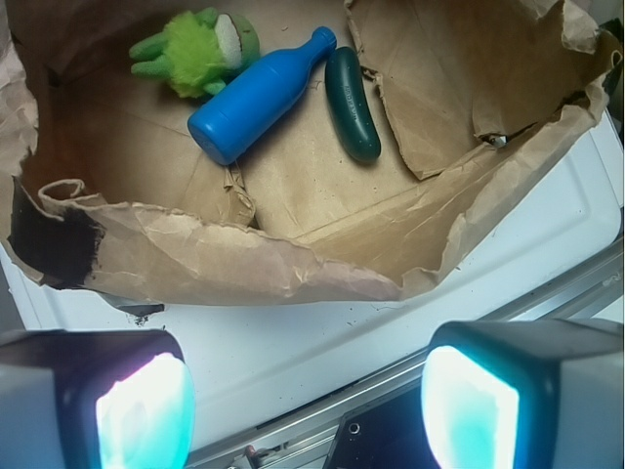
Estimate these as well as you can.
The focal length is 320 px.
[request] Any idea how wide the blue bottle is, in centimetres? Digits only.
[reply] 3.3
[request] Along the viewing direction, how far away is the blue bottle, in centimetres? Digits only.
[reply] 17.6
